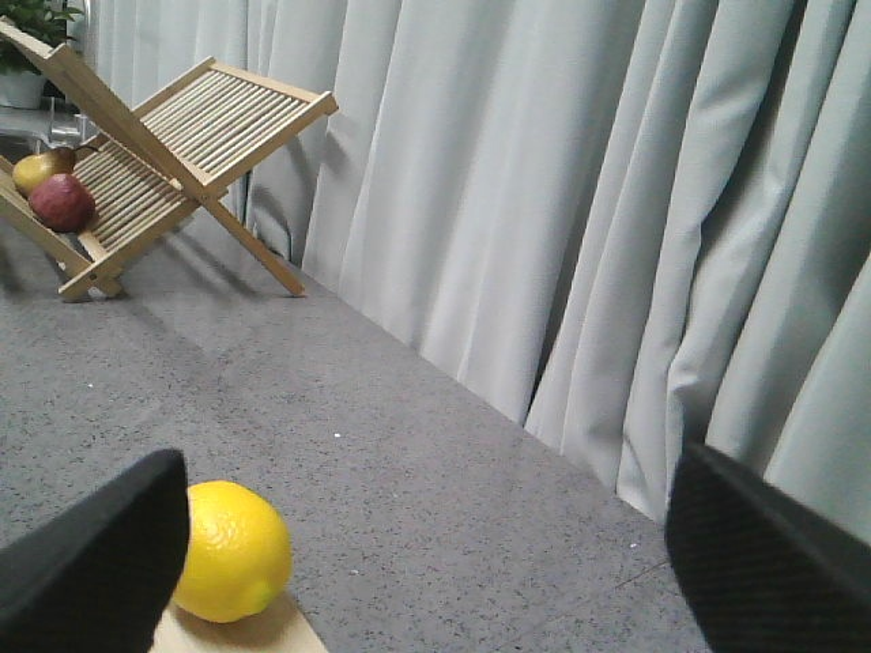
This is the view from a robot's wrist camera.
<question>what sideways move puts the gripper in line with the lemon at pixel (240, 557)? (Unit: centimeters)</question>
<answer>9.8 left</answer>
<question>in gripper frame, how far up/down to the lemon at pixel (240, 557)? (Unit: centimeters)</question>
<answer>16.2 down</answer>
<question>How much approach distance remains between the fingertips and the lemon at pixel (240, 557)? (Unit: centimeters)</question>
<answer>17.4</answer>
